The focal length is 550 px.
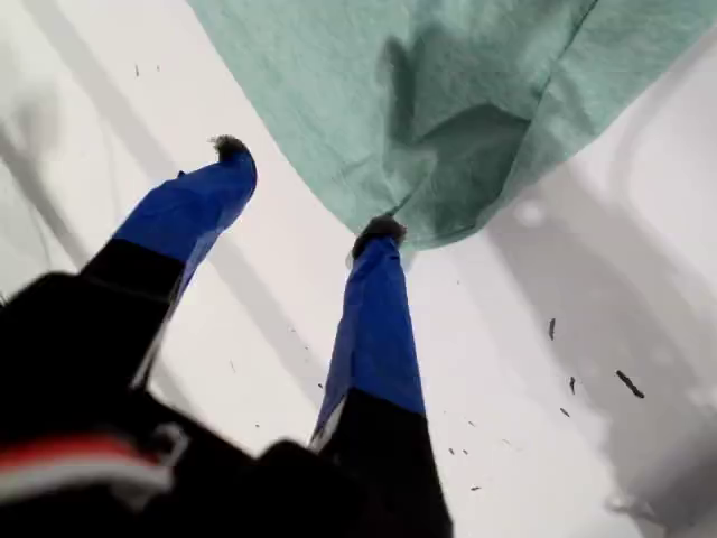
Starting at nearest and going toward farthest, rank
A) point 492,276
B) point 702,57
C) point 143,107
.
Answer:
point 702,57, point 492,276, point 143,107

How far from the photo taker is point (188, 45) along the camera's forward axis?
0.337m

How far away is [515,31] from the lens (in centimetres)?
22.6

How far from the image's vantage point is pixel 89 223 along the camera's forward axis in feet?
1.499

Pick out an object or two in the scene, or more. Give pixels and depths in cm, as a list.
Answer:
- t-shirt (471, 101): 24.8 cm

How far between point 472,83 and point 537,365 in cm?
14.4

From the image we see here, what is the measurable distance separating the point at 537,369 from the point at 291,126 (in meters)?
0.188

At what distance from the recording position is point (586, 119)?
0.735ft

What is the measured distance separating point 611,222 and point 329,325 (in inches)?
7.24

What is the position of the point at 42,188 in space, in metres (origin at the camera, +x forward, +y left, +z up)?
(0.473, 0.267, 0.069)

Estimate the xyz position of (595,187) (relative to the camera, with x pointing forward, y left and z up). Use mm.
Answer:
(237, -103, 35)

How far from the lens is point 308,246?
0.344 m

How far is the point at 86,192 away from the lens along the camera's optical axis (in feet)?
1.455

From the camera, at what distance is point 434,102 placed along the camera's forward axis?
25.7 centimetres

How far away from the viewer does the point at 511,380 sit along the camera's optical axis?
0.294 m

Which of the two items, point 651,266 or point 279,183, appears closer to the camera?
point 651,266

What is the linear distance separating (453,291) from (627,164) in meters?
0.105

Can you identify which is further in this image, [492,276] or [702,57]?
[492,276]
